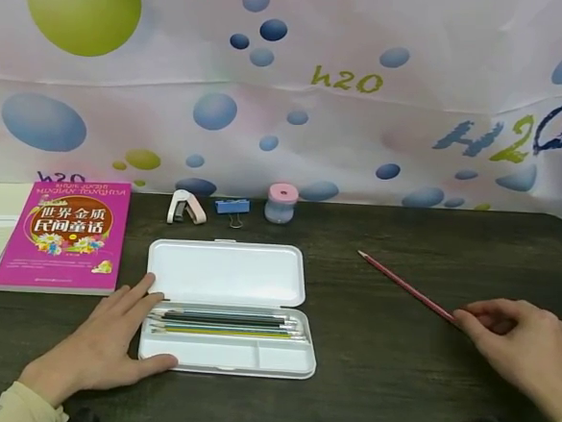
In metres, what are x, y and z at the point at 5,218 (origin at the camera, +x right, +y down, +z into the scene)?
(-0.415, 0.016, 0.619)

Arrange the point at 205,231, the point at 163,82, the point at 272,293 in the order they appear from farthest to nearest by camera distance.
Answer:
1. the point at 205,231
2. the point at 272,293
3. the point at 163,82

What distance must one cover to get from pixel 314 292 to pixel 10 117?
49.7cm

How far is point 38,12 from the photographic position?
43.5 cm

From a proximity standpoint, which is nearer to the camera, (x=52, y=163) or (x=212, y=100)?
(x=212, y=100)

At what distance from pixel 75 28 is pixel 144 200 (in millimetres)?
342

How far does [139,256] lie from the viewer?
0.63 meters

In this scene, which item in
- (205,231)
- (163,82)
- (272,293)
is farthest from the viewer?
(205,231)

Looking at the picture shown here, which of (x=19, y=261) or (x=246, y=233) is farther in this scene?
(x=246, y=233)

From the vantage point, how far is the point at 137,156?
2.126ft

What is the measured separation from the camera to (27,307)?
53.2cm

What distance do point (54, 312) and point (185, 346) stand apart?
0.18 meters

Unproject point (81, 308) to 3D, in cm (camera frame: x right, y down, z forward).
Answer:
(-25.2, 14.2, 55.0)

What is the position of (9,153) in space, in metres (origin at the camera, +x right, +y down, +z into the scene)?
(-0.415, -0.098, 0.624)

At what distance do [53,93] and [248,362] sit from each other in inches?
17.33

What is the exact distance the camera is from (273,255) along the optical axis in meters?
0.62

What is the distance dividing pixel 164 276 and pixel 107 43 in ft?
1.09

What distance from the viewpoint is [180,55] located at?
0.52 meters

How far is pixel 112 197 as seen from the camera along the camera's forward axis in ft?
2.26

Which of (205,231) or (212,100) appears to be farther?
(205,231)

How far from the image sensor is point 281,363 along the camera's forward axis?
1.809 feet

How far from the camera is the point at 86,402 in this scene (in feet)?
1.56

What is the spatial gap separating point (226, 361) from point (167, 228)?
0.25 metres
